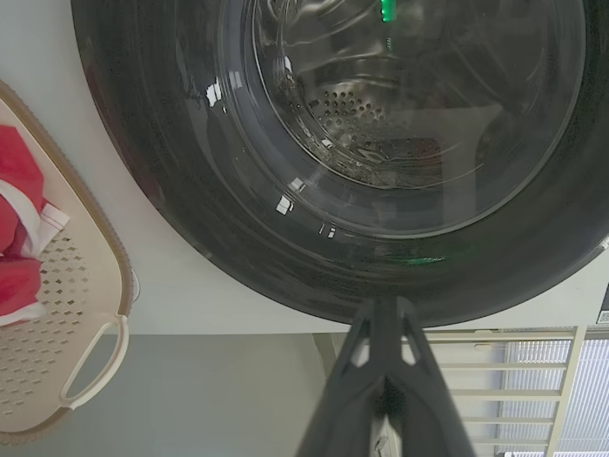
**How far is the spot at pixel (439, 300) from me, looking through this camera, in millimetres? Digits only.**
425

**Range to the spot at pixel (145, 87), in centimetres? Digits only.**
39.0

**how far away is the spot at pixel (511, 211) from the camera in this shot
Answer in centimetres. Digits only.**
39.4

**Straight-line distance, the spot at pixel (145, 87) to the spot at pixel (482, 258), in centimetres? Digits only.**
34.7

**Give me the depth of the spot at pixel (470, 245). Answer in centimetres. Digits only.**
41.9

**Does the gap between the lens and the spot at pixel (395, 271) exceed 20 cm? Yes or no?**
Yes

